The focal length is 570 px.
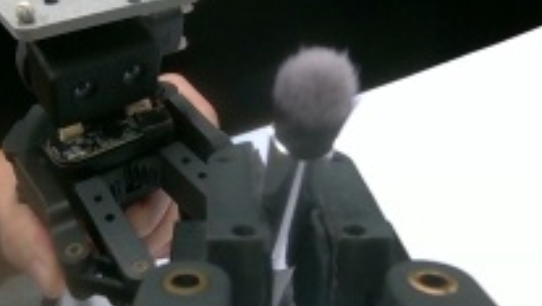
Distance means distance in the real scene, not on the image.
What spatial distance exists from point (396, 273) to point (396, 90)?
47.0 cm

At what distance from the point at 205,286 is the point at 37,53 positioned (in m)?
0.148

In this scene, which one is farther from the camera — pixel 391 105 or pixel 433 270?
pixel 391 105

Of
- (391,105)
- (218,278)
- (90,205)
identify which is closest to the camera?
(218,278)

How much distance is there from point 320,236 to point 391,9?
0.909 m

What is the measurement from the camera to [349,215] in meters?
0.081

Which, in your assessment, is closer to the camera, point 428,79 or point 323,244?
point 323,244

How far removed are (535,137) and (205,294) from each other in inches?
15.25

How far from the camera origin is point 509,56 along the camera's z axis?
530 millimetres

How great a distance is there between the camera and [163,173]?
22.2 cm

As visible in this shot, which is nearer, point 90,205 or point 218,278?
point 218,278

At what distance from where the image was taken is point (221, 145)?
0.719 ft

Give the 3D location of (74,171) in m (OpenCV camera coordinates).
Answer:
(-0.072, 0.007, 0.203)

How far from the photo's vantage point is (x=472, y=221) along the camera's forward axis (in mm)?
343

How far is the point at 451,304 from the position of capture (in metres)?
0.068

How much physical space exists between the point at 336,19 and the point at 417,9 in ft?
0.449

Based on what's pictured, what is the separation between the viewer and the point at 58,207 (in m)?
0.192

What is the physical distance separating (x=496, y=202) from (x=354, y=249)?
30.4 cm

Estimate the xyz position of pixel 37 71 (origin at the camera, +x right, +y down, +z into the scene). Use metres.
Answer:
(-0.081, -0.028, 0.192)

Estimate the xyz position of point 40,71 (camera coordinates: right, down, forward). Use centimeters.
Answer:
(-8.0, -2.8, 19.1)

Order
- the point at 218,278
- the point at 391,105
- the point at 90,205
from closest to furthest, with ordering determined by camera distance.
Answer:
the point at 218,278, the point at 90,205, the point at 391,105

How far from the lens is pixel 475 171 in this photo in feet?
1.266

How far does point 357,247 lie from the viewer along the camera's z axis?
0.076 m
